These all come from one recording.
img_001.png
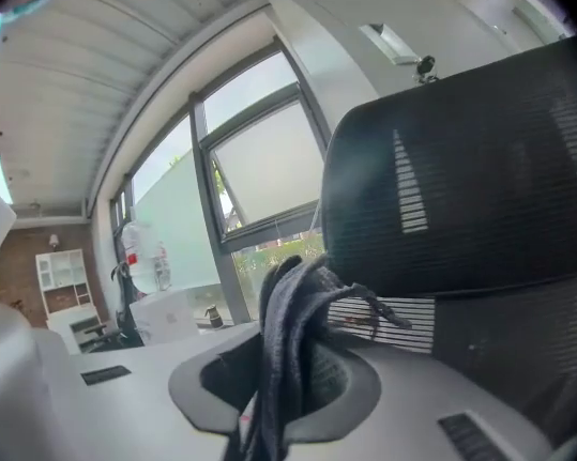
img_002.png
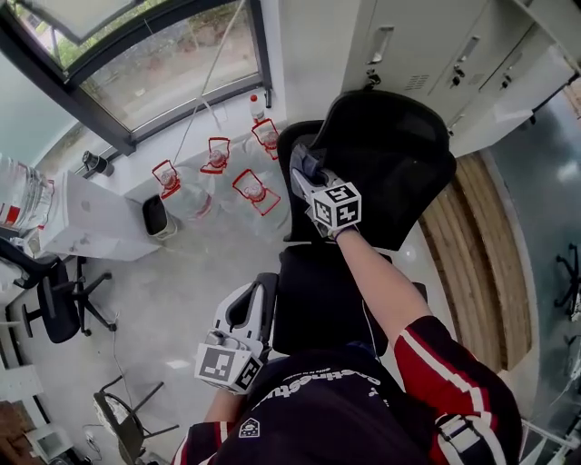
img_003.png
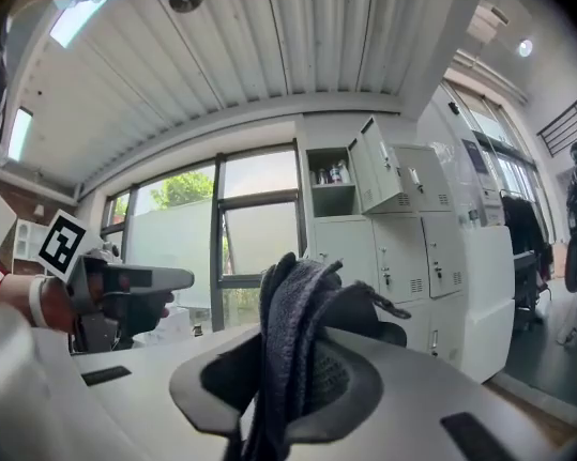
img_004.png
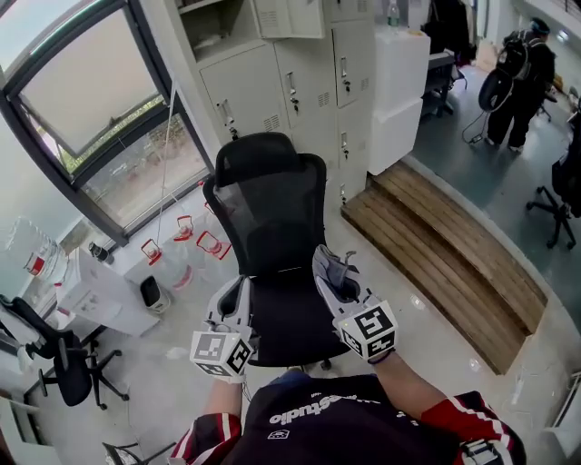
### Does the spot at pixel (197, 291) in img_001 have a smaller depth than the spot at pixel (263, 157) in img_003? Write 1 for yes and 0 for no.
1

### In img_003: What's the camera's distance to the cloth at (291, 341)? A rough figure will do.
approximately 0.08 metres

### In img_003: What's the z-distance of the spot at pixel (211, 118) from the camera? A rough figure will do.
approximately 1.61 metres

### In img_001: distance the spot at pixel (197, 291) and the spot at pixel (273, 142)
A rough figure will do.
approximately 1.45 metres

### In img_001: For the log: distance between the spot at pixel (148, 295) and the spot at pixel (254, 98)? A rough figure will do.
approximately 1.62 metres

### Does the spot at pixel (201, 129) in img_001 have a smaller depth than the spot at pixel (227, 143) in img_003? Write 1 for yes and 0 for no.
1

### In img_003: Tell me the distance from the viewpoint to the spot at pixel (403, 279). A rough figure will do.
approximately 0.71 metres

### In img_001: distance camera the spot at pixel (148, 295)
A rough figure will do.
approximately 0.76 metres

